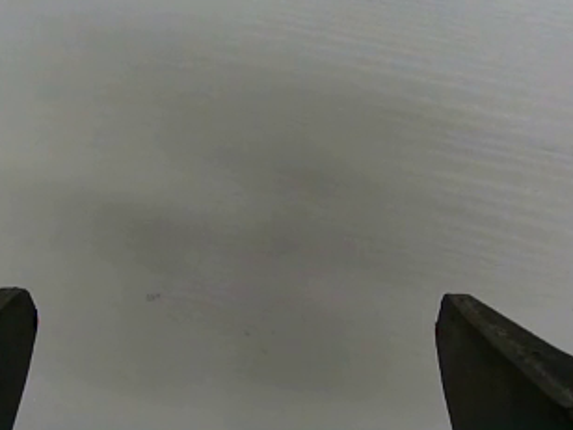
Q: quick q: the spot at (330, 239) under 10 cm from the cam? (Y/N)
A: N
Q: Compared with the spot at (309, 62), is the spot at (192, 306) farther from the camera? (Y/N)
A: Y
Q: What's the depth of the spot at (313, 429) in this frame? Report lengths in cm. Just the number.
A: 28.9
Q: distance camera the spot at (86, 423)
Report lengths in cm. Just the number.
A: 30.1
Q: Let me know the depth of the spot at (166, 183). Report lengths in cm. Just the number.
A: 25.7
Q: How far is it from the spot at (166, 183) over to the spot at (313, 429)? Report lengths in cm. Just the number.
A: 11.4
